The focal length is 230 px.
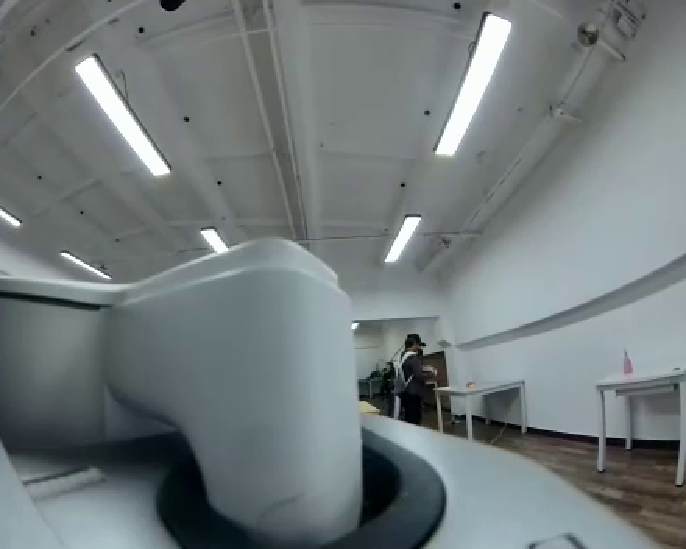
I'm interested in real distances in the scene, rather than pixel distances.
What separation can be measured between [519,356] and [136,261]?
699.9 cm

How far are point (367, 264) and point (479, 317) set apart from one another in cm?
223.8

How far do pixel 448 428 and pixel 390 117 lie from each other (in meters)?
4.266

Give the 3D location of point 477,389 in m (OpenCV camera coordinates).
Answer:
(1.660, 1.343, 2.507)

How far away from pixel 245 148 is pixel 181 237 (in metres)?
2.457

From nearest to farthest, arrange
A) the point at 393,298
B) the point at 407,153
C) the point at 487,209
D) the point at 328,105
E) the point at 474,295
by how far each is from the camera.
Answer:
the point at 328,105
the point at 407,153
the point at 487,209
the point at 474,295
the point at 393,298

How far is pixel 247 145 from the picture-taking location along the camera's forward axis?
2.223m

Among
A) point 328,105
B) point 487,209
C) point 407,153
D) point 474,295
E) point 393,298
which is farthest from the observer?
point 393,298

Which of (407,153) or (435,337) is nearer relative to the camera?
(407,153)

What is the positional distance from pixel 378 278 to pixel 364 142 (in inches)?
108.92

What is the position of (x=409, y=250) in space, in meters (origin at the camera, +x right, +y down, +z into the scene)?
(1.198, -0.440, 4.242)

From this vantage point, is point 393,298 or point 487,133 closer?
point 487,133

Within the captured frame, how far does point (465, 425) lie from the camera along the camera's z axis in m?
3.234

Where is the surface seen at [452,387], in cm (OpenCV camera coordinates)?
(169.0, 166.3, 321.1)

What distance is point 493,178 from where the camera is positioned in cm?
258.3

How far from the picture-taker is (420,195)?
291.8 cm

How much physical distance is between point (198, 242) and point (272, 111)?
2.998 meters

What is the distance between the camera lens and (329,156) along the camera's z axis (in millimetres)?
2418

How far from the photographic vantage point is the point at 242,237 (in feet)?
12.411

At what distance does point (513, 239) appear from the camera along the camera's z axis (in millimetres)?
2667

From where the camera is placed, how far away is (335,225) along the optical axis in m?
3.579

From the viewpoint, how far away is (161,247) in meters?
3.833
